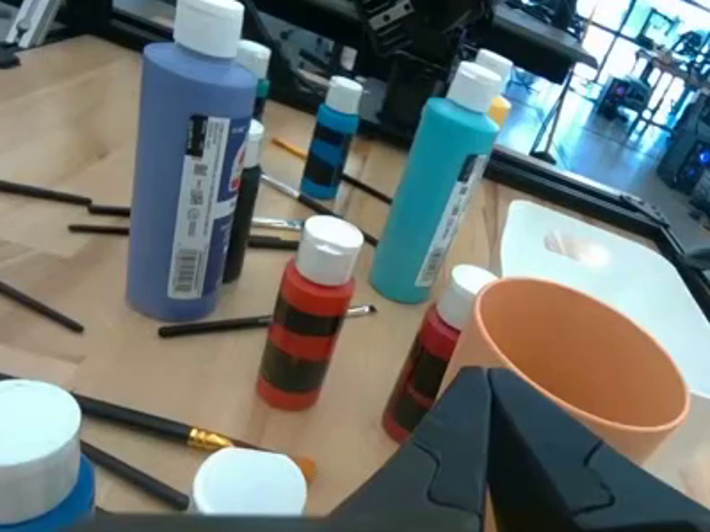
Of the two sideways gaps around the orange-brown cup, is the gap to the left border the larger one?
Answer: Yes.
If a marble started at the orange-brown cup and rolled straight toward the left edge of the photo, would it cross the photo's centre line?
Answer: Yes.
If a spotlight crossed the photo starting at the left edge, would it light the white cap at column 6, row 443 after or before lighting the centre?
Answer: Before.
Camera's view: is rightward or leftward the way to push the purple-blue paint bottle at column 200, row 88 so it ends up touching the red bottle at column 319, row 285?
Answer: Rightward.
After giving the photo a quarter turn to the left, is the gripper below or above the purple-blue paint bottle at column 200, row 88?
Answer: Above.
